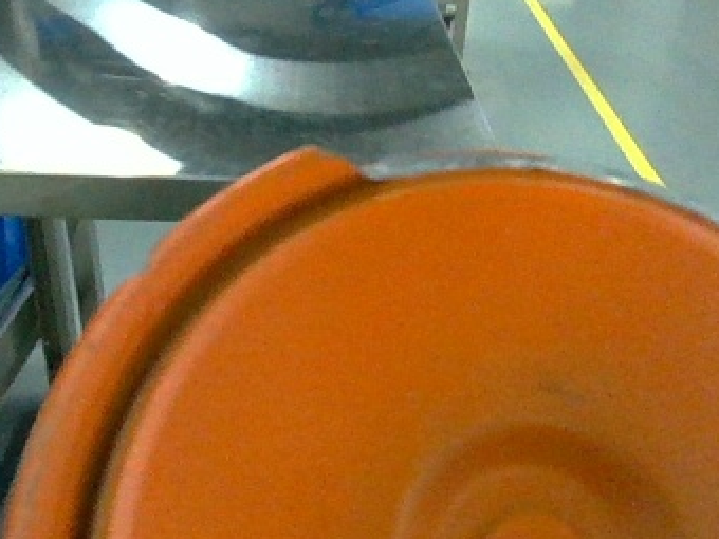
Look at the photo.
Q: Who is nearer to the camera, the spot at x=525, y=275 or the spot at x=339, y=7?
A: the spot at x=525, y=275
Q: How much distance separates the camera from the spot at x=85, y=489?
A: 9.0 cm
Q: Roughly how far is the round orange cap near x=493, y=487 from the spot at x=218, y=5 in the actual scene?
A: 96.1 cm
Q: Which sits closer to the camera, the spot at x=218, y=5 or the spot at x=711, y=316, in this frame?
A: the spot at x=711, y=316
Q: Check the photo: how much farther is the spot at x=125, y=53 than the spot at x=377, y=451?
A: 72.8 cm
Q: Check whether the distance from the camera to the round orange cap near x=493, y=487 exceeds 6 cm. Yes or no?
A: yes
